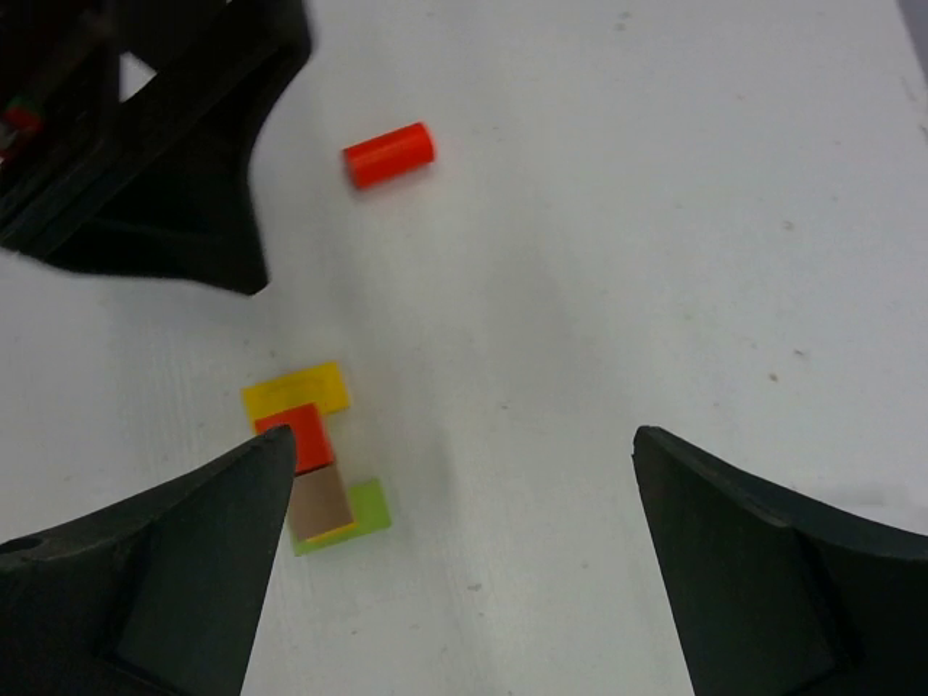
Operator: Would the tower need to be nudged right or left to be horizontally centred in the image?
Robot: Right.
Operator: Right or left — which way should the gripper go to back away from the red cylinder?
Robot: Right.
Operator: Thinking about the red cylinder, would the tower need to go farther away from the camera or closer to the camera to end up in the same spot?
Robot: Farther.
